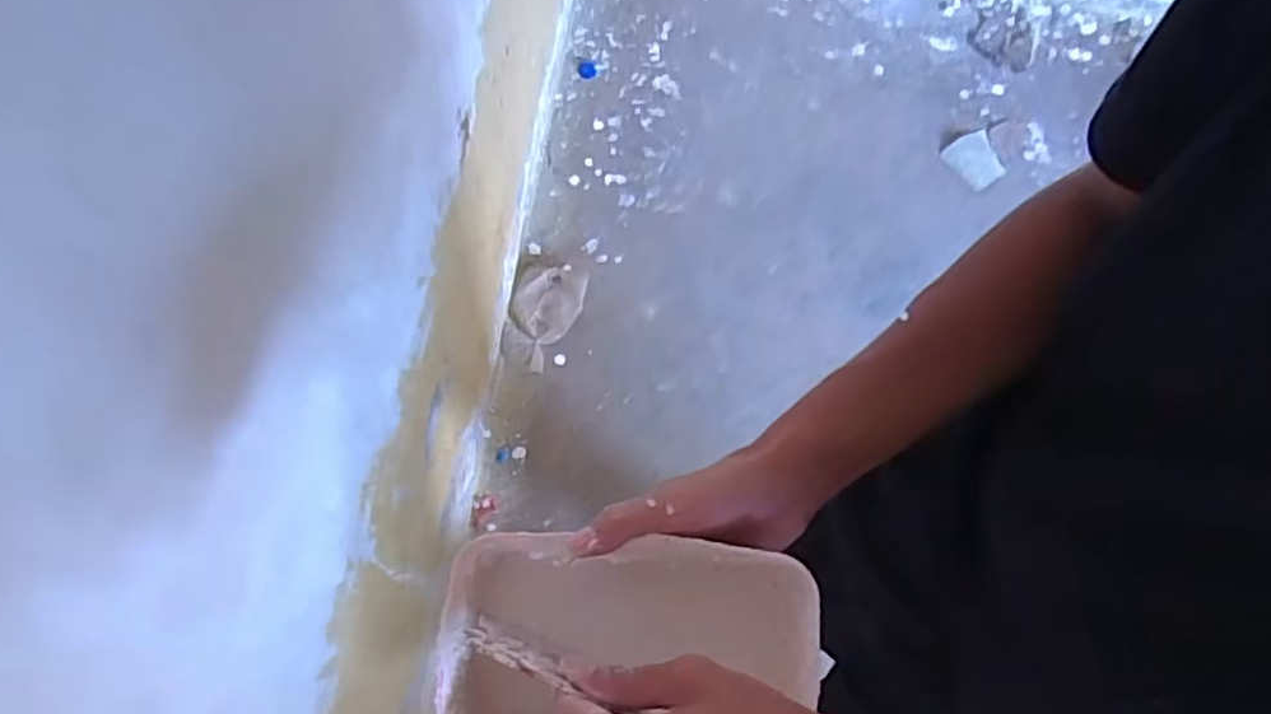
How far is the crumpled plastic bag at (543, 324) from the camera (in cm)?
158.1
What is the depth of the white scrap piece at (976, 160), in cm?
171.8
